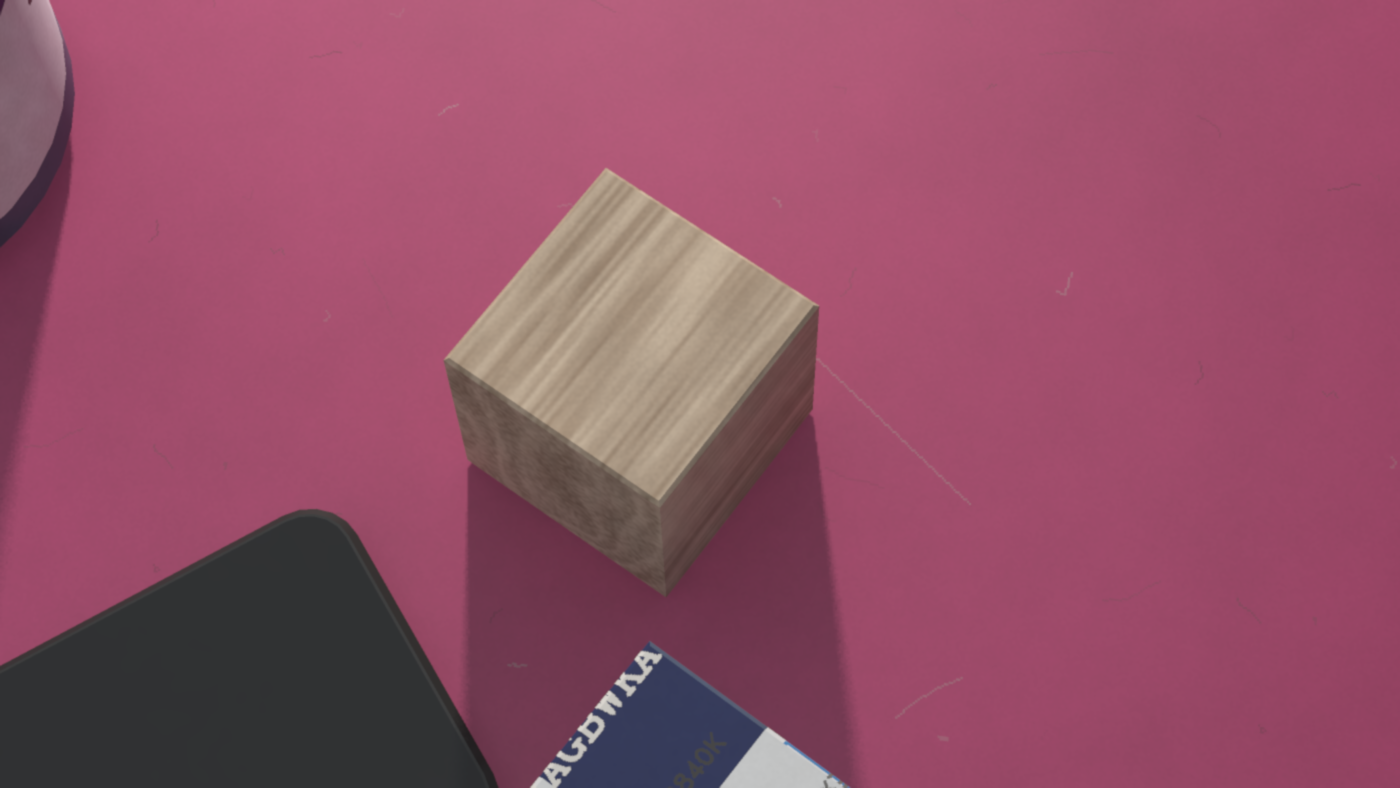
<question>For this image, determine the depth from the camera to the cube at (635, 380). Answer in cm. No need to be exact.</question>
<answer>43cm.</answer>
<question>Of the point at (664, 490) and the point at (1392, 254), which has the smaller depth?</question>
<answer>The point at (664, 490).</answer>
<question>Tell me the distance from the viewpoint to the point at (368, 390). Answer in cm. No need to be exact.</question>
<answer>48cm.</answer>
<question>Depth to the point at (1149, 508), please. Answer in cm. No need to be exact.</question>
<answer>47cm.</answer>
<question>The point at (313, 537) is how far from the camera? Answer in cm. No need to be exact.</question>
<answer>46cm.</answer>
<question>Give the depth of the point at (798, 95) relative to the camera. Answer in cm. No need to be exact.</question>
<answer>50cm.</answer>
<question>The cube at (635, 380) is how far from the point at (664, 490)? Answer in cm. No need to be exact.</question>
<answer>2cm.</answer>
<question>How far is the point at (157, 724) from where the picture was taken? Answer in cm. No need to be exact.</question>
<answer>45cm.</answer>
